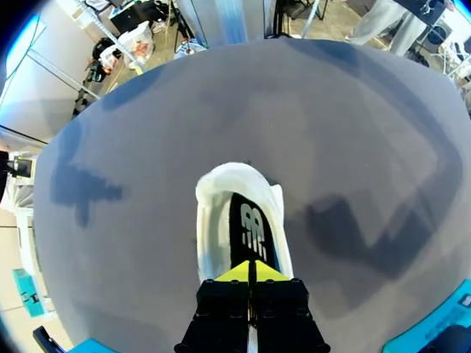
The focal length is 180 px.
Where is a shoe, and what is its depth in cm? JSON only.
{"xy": [240, 216], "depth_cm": 13.3}
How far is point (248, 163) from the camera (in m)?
0.234
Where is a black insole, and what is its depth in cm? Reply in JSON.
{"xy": [251, 241], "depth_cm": 13.0}
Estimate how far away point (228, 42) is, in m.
0.482
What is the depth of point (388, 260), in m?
0.208
